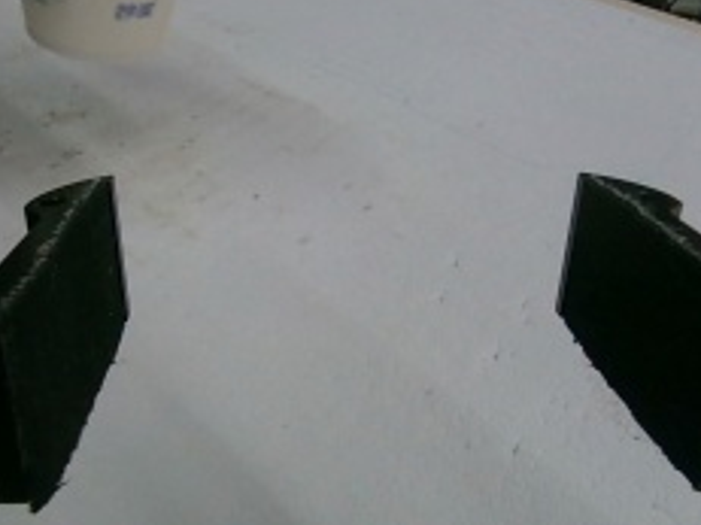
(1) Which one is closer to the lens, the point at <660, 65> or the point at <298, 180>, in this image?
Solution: The point at <298, 180>.
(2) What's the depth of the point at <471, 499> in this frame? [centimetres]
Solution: 18.0 cm.
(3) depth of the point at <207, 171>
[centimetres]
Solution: 27.0 cm.
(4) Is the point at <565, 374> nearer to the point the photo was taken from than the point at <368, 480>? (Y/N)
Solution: N.
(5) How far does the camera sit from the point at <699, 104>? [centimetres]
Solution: 35.1 cm.
